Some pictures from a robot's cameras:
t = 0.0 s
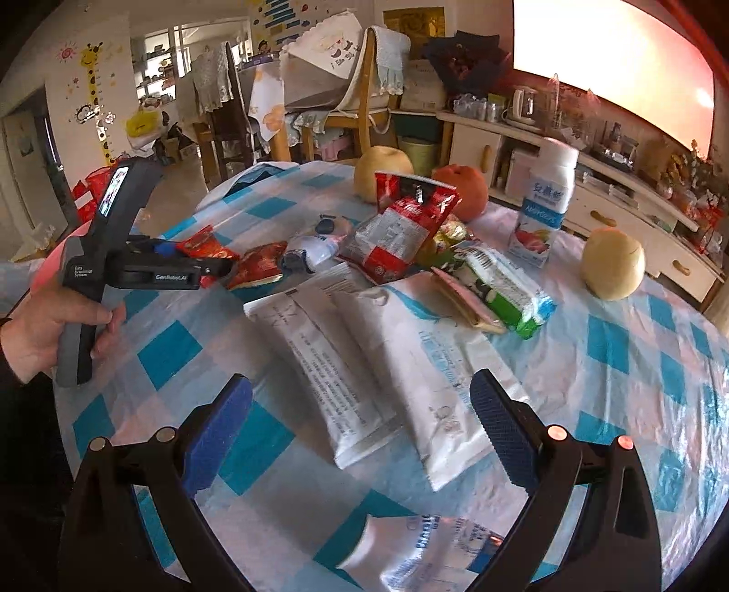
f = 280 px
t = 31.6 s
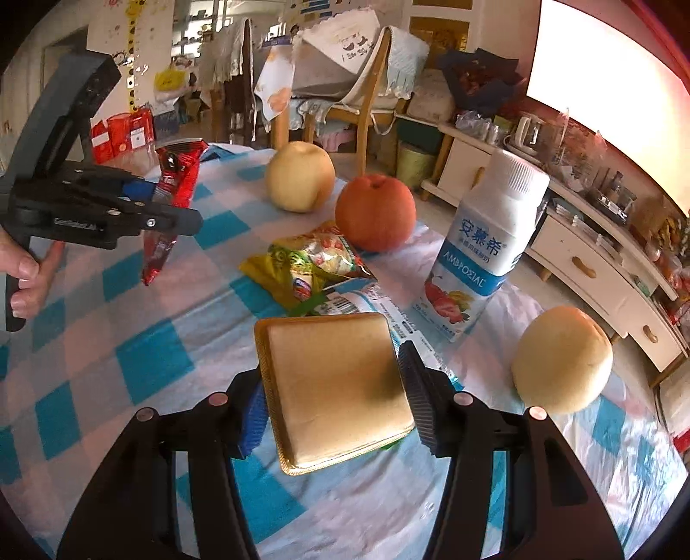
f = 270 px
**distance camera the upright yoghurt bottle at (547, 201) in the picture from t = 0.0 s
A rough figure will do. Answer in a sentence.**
Judging by eye, the upright yoghurt bottle at (547, 201) in the picture from t = 0.0 s is 0.22m from the camera.

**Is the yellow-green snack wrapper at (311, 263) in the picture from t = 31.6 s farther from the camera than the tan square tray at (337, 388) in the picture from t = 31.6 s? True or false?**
true

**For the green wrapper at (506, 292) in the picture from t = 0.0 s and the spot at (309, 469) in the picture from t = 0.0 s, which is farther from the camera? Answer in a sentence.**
Between the green wrapper at (506, 292) in the picture from t = 0.0 s and the spot at (309, 469) in the picture from t = 0.0 s, the more distant from the lens is the green wrapper at (506, 292) in the picture from t = 0.0 s.

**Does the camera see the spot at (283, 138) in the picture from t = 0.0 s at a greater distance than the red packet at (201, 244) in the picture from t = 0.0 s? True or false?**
true

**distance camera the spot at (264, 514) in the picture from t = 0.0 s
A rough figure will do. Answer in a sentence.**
The range from the camera to the spot at (264, 514) in the picture from t = 0.0 s is 0.12m.

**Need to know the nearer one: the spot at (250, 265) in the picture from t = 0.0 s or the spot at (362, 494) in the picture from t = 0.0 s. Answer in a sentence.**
Between the spot at (250, 265) in the picture from t = 0.0 s and the spot at (362, 494) in the picture from t = 0.0 s, the lens is nearest to the spot at (362, 494) in the picture from t = 0.0 s.

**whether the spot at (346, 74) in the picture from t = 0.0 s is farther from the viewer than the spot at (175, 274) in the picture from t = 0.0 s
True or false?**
true

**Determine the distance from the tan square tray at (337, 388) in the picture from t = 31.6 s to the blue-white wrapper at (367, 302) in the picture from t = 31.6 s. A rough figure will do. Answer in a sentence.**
The vector from the tan square tray at (337, 388) in the picture from t = 31.6 s to the blue-white wrapper at (367, 302) in the picture from t = 31.6 s has a length of 0.09m.

